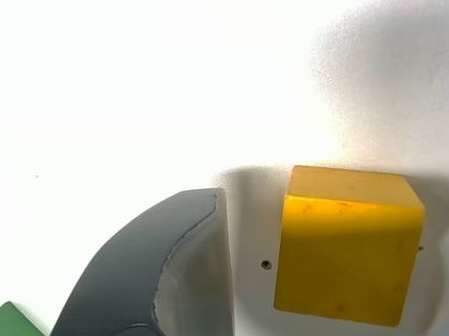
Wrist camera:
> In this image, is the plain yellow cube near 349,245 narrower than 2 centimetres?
nope
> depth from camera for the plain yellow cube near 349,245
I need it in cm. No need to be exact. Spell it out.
thirteen centimetres
